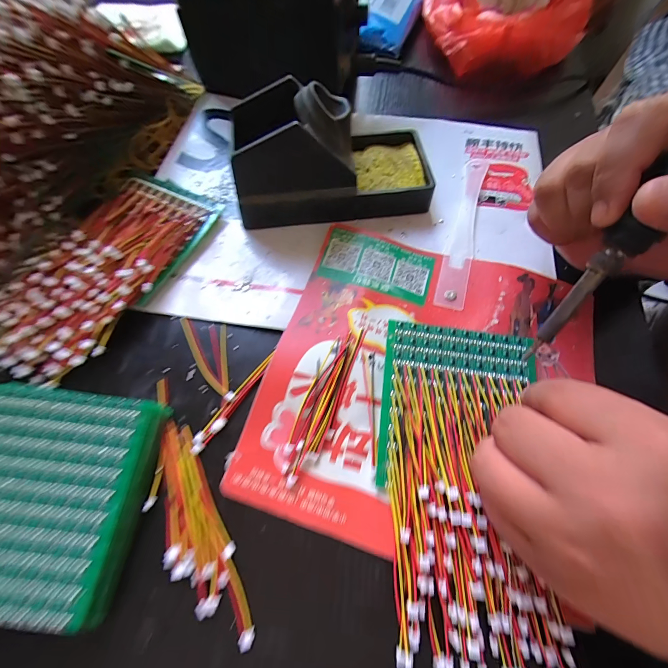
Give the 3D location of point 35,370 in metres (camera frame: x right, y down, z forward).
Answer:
(-0.181, 0.022, 0.198)

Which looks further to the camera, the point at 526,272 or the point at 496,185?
the point at 496,185

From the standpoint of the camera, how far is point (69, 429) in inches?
6.94

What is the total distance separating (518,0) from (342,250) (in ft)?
1.200

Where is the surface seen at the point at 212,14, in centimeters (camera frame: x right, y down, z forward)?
(-10.5, -27.6, 28.2)

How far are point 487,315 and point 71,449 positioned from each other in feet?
0.854

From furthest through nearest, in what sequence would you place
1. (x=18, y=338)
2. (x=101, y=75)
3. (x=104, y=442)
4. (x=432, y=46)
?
(x=432, y=46)
(x=101, y=75)
(x=18, y=338)
(x=104, y=442)

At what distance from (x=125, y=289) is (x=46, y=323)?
5.1 centimetres

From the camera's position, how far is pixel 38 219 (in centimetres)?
24.5

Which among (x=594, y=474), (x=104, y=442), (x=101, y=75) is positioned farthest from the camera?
(x=101, y=75)

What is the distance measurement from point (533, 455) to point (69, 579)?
0.701 ft

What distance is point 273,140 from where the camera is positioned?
0.210m

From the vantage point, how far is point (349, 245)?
0.809 feet

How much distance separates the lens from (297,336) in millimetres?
216

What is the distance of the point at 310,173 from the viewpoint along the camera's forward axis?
23.0cm

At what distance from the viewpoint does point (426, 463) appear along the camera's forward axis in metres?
0.173

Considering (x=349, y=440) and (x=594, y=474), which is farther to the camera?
(x=349, y=440)

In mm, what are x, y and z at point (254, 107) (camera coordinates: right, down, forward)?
(-58, -165, 238)

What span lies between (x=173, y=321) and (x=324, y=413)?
12.3cm

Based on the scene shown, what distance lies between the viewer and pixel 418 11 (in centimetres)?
36.0

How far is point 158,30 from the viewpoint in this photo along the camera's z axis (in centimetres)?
38.0

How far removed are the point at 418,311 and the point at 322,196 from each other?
4.37 inches

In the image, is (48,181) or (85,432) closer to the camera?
(85,432)
